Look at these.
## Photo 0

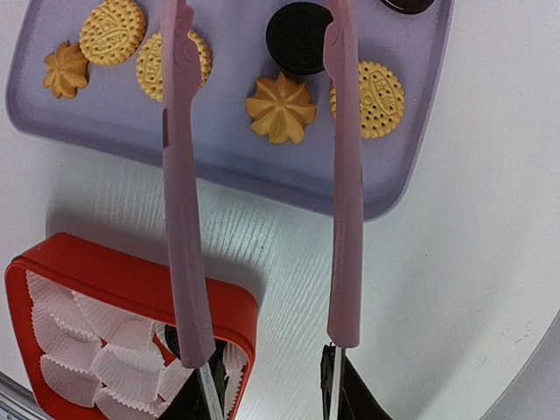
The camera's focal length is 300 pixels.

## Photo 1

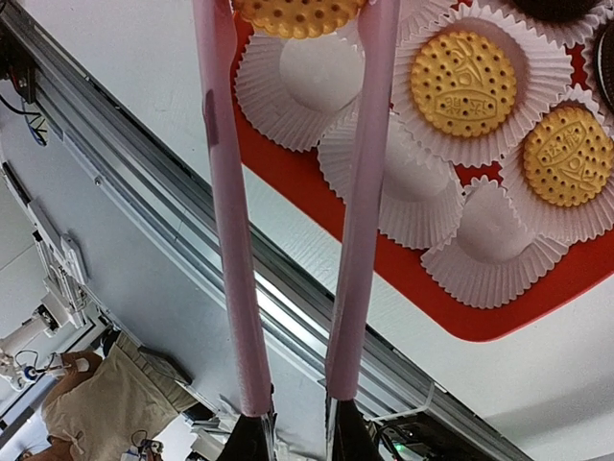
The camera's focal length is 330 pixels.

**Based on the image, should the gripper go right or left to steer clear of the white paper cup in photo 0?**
right

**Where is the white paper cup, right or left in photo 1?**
right

